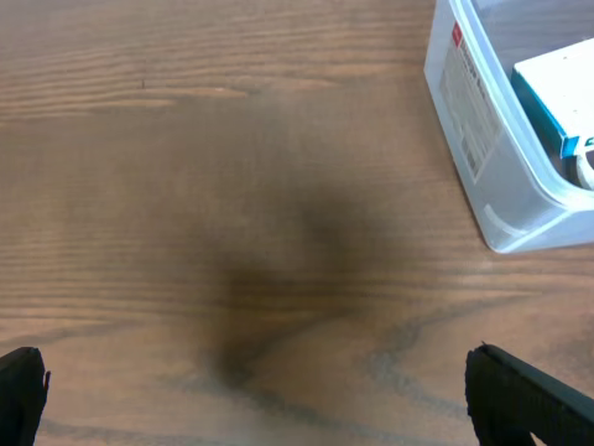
the box at column 538, row 214 lateral side	right
the box at column 538, row 214 distance along gripper axis (mm)	105
